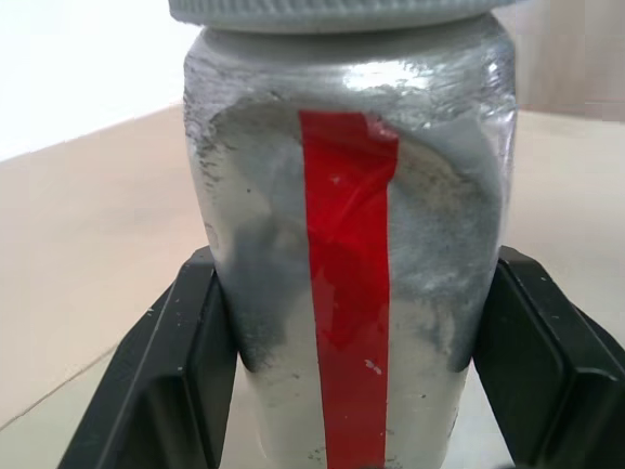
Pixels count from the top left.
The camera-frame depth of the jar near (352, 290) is 6.4 centimeters.
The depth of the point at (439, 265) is 6.3 centimeters.
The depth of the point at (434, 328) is 7.0 centimeters.
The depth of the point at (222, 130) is 5.9 centimeters.
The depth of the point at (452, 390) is 8.4 centimeters.
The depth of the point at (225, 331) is 7.8 centimeters.
